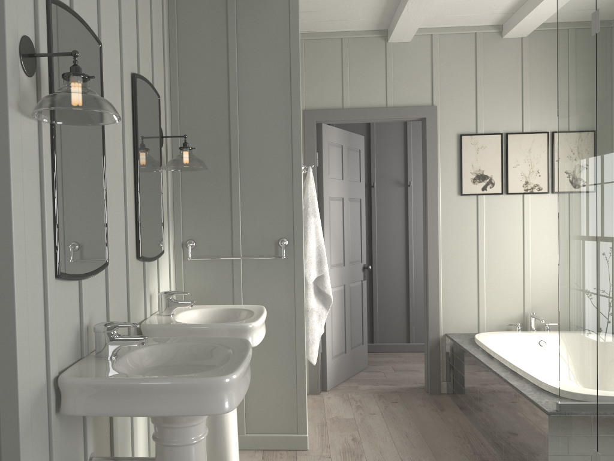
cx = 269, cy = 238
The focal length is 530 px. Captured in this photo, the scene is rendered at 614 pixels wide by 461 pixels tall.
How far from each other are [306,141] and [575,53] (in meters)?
2.11

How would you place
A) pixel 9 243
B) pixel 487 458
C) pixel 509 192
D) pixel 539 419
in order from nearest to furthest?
pixel 9 243 < pixel 539 419 < pixel 487 458 < pixel 509 192

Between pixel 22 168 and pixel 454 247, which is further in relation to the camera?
pixel 454 247

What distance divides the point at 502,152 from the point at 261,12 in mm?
2122

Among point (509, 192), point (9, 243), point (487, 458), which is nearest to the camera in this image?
point (9, 243)

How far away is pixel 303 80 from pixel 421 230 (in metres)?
2.14

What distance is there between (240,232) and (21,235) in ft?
5.79

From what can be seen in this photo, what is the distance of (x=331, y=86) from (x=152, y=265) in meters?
2.19

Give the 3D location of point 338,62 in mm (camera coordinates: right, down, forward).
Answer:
(526, -1345, 4051)

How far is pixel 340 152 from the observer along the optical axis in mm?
4378

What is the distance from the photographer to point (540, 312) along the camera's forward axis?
4019 mm

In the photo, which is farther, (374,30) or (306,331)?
(374,30)

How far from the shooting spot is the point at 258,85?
307 centimetres

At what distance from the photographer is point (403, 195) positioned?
534 centimetres

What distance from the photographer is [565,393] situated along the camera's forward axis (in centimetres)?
233

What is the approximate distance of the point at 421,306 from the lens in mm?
5365

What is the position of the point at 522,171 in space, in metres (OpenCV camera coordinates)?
(1.90, -0.50, 3.98)

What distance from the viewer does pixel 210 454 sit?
2.53m

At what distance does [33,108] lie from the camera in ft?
4.88

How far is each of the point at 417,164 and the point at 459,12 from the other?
182 cm

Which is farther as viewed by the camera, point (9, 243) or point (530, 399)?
point (530, 399)

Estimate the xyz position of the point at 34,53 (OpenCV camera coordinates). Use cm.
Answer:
(-66, -52, 149)

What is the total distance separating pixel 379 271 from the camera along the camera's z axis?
5.38m
